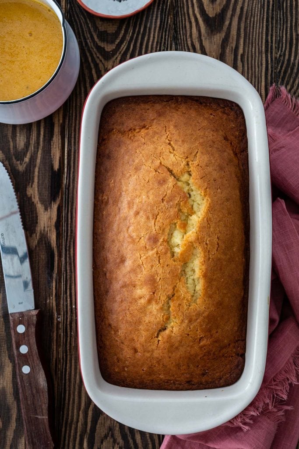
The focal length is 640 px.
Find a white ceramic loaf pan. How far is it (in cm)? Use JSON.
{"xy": [178, 401], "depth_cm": 49.4}
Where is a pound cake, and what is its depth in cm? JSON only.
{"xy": [171, 241], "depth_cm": 50.1}
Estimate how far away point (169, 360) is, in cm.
50.3
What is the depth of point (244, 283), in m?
0.51
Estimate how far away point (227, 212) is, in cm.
50.4
